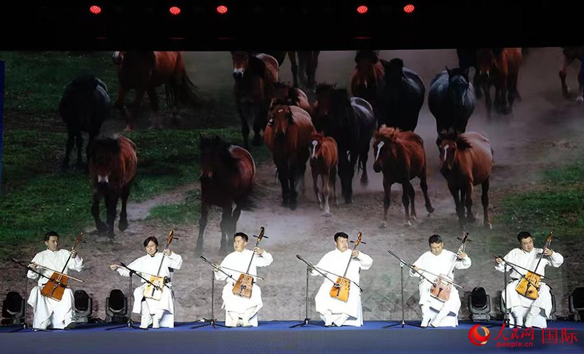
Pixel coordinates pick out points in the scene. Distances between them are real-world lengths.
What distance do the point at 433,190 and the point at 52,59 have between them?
595cm

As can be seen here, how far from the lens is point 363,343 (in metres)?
7.17

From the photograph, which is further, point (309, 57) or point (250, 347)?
point (309, 57)

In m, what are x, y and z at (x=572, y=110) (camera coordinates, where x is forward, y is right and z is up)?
(10.04, 4.08, 0.97)

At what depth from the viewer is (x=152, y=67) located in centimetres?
1027

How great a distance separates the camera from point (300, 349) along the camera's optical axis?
716 centimetres

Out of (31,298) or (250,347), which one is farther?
(31,298)

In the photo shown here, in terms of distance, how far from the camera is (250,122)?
10.2m

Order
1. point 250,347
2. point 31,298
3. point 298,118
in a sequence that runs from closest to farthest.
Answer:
point 250,347, point 31,298, point 298,118

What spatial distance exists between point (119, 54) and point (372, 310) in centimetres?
525

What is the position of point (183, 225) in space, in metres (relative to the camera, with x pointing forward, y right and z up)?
(10.05, -1.58, -0.71)

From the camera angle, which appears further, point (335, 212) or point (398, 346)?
point (335, 212)

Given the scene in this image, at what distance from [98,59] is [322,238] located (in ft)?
13.9

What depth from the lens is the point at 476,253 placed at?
9.84 metres

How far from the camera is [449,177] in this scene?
1013cm

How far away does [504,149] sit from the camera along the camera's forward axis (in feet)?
33.0

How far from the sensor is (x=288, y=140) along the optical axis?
1014cm

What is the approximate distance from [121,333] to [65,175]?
12.1ft

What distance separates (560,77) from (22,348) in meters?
8.00

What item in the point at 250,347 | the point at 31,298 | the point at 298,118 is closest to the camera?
the point at 250,347

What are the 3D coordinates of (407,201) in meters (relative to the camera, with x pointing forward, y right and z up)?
(10.02, 1.68, -0.36)

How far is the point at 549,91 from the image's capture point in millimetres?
10086

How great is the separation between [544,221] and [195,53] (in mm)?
5640
